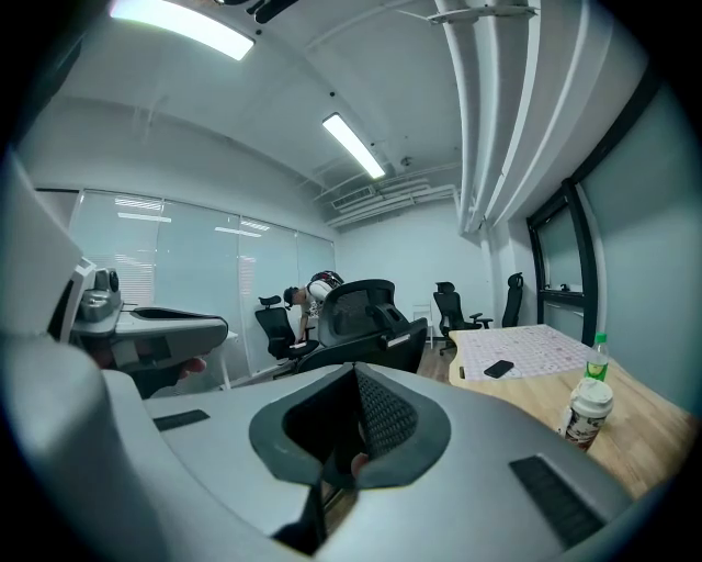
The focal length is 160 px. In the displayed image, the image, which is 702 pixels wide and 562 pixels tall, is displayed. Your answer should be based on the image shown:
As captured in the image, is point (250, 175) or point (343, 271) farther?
point (343, 271)

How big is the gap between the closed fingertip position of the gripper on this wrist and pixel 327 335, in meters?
0.40

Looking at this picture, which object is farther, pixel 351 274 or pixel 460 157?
pixel 351 274

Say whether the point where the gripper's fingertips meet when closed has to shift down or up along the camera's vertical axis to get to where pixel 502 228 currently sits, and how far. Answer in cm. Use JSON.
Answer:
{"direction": "up", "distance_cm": 77.8}

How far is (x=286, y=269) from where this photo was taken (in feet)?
9.46

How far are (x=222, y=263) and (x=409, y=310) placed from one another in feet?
11.10

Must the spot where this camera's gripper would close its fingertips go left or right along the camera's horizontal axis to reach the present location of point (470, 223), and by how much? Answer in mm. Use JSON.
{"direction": "right", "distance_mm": 1885}

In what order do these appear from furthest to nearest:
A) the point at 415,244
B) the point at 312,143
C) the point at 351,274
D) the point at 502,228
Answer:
the point at 351,274
the point at 415,244
the point at 312,143
the point at 502,228

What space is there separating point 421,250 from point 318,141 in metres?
2.71

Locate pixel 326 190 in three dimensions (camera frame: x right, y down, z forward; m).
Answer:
(-0.589, -1.981, 3.355)

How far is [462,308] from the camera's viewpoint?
2.73 meters

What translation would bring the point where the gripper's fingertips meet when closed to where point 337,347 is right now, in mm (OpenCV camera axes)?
(-34, 119, 302)

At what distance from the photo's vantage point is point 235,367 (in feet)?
6.20

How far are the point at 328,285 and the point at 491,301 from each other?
258.1cm

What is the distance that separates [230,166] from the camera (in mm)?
2011

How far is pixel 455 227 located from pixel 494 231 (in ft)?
2.43

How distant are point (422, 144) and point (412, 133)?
1.028 ft

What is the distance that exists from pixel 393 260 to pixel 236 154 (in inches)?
142.41

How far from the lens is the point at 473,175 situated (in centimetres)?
109.6

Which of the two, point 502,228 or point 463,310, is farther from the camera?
point 463,310

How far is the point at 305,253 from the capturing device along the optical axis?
3321 mm

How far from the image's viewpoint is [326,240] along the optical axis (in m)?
3.93

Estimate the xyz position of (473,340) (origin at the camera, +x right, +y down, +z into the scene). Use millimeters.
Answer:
(864, 434, 1002)

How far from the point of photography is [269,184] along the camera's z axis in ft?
8.70

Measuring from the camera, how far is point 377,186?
310.2 cm

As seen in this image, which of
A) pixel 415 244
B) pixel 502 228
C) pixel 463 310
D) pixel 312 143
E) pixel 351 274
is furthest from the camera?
pixel 351 274

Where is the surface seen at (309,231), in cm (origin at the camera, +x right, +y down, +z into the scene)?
(-94.7, -108.4, 348.1)
